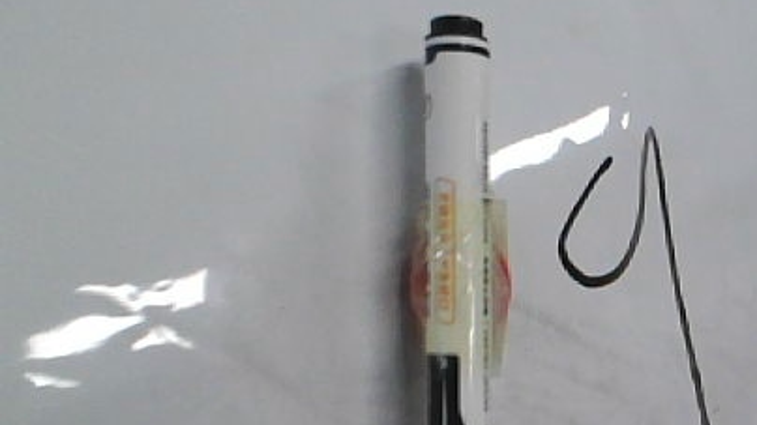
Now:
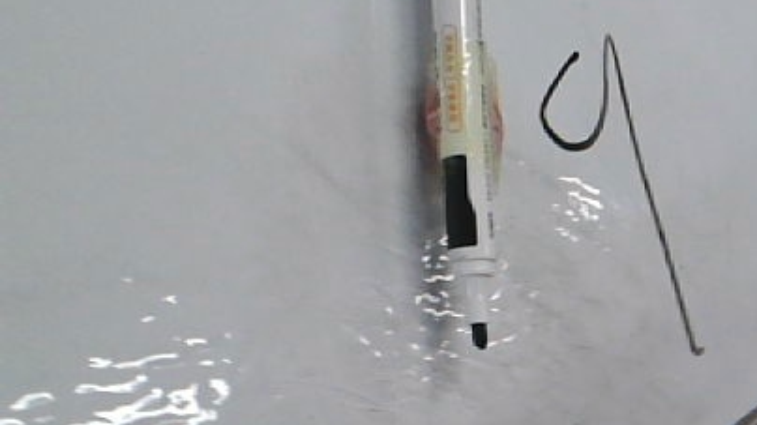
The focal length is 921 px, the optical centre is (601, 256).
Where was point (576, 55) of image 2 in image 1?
[608, 161]
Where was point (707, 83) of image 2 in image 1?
out of view
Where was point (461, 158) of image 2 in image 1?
[453, 359]
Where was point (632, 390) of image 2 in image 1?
out of view
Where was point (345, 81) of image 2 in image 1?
[307, 245]
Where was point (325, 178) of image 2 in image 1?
[273, 380]
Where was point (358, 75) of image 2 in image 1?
[326, 234]
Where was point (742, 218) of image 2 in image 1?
out of view
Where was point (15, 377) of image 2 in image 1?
out of view
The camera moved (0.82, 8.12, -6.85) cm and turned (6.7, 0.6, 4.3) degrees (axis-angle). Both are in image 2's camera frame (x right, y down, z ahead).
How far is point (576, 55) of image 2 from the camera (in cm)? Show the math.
In image 1: (608, 161)
Lens distortion: small
Corrected for the turn = (608, 161) rotated by (-6.7, -0.6, -4.3) degrees = (595, 269)
Parallax in y = 269 - 55 = 214 px
Pixels from centre = 269 - 256 = 13 px
Depth = (focal length · move down - pixels from centre · move ahead) / parallax = (921 · 8.12 - 13 · (-6.85)) / 214 = (7478.52 - (-89.05)) / 214 = 7567.57 / 214 = 35.4 cm
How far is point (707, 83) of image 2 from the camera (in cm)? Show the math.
In image 1: out of view, so can't triangulate
Depth ≈ 40.4 cm
